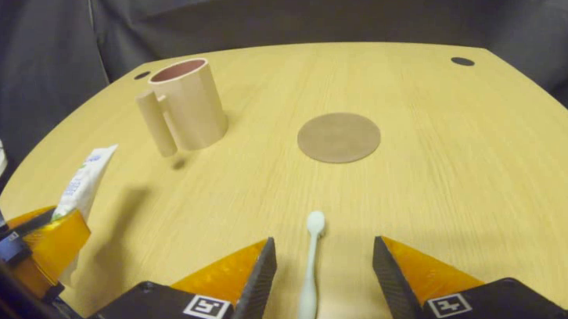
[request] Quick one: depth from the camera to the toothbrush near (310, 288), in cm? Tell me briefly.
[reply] That's 14.8 centimetres.
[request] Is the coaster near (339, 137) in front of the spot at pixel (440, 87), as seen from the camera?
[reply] yes
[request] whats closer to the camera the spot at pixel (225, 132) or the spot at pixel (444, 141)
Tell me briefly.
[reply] The spot at pixel (444, 141) is closer to the camera.
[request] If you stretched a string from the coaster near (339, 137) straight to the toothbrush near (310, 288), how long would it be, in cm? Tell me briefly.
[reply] Somewhere around 18.3 centimetres.
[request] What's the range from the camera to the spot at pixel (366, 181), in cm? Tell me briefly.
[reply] Around 21.9 centimetres.
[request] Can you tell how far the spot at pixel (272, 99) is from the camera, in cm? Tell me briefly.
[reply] The camera is 37.3 centimetres from the spot at pixel (272, 99).
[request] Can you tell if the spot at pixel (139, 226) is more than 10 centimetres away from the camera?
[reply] yes
